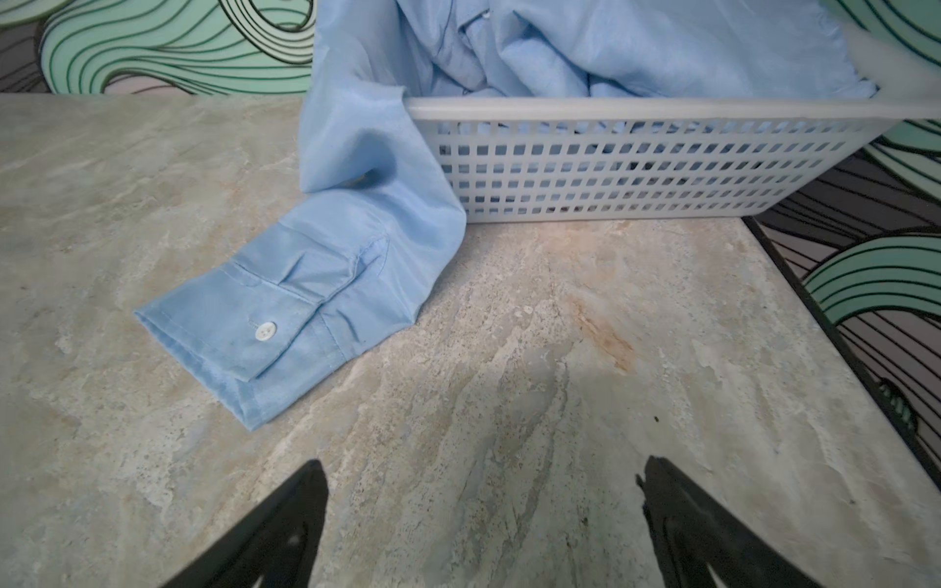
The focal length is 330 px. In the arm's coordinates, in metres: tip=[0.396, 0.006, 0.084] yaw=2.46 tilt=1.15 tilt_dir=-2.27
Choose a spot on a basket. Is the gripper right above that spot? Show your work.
Basket: at (637, 163)
Spot straight below the gripper: (470, 514)
Error right in the picture: about 0.097 m
Error up in the picture: about 0.163 m
Picture right, in the arm's axes = (cos(yaw), sin(yaw)) = (cos(2.46), sin(2.46)) = (-0.777, 0.630)
Picture up, in the arm's axes = (-sin(yaw), cos(yaw)) = (-0.630, -0.777)
Move = error right * picture right + error up * picture up = 0.097 * (-0.777, 0.630) + 0.163 * (-0.630, -0.777) = (-0.178, -0.066) m
Target = tip + move = (0.396, 0.006) + (-0.178, -0.066) = (0.218, -0.060) m
Distance to move = sqrt((-0.178)^2 + (-0.066)^2) = 0.190 m
Lined up (within 0.02 m)? 0.190 >= 0.02, so no
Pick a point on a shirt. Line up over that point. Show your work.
Shirt: at (585, 45)
Spot straight below the gripper: (470, 514)
Error right in the picture: about 0.062 m
Error up in the picture: about 0.213 m
Picture right, in the arm's axes = (cos(yaw), sin(yaw)) = (cos(2.46), sin(2.46)) = (-0.777, 0.630)
Picture up, in the arm's axes = (-sin(yaw), cos(yaw)) = (-0.630, -0.777)
Move = error right * picture right + error up * picture up = 0.062 * (-0.777, 0.630) + 0.213 * (-0.630, -0.777) = (-0.182, -0.126) m
Target = tip + move = (0.396, 0.006) + (-0.182, -0.126) = (0.214, -0.120) m
Distance to move = sqrt((-0.182)^2 + (-0.126)^2) = 0.221 m
Lined up before moving (within 0.02 m)? 0.221 >= 0.02, so no
